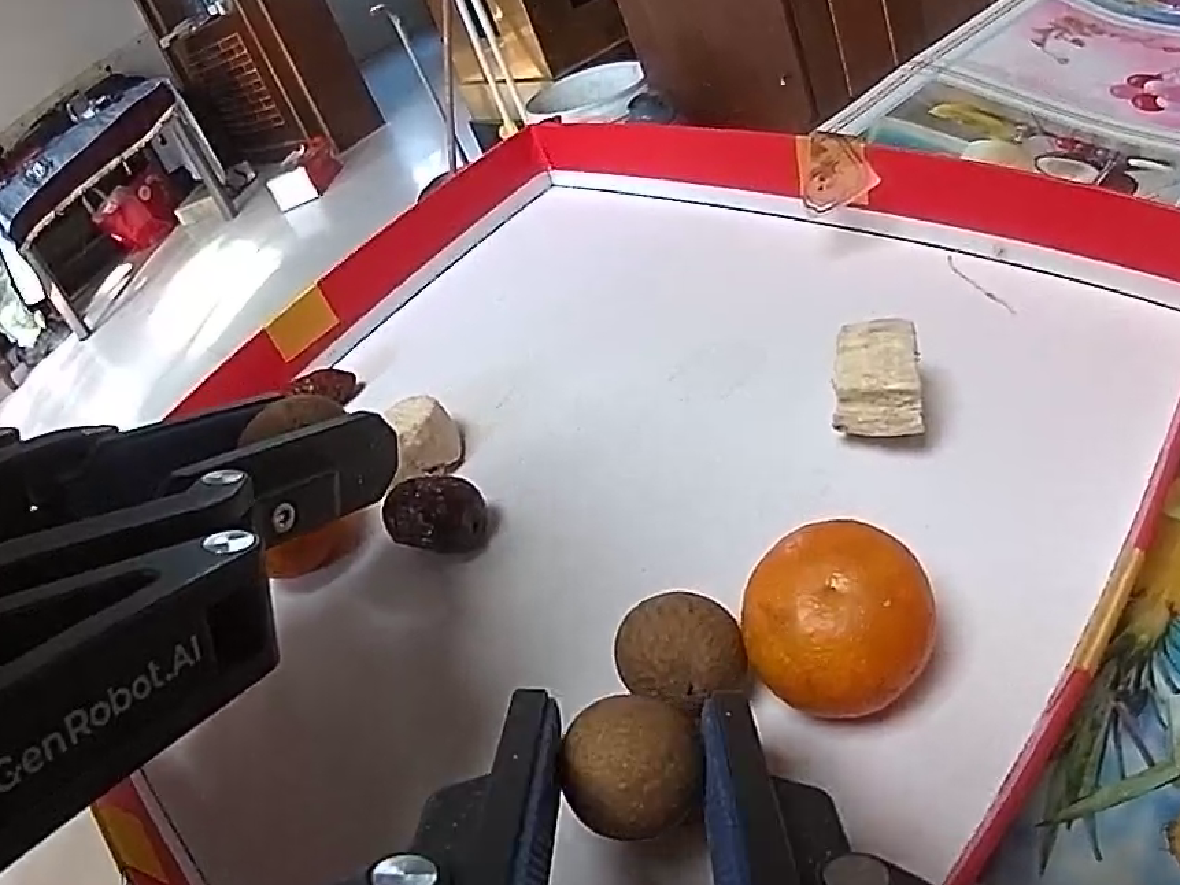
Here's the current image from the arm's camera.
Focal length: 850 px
Q1. With y measured upward from the image's bottom edge, which of the small pale block @ <879, 358> or the tan round fruit @ <627, 754> comes first when sorting by y descending?
A1. The small pale block

Q2. Turn this picture upside down. Is the small pale block @ <879, 358> then on the right or left of the tan round fruit @ <627, 754>?
A2. Left

Q3. Reading the image from its right edge, does the tan round fruit @ <627, 754> come later than the small pale block @ <879, 358>?
A3. Yes

Q4. Should the photographer's focus distance for the small pale block @ <879, 358> be set nearer or farther compared with that for the tan round fruit @ <627, 754>?
A4. Farther

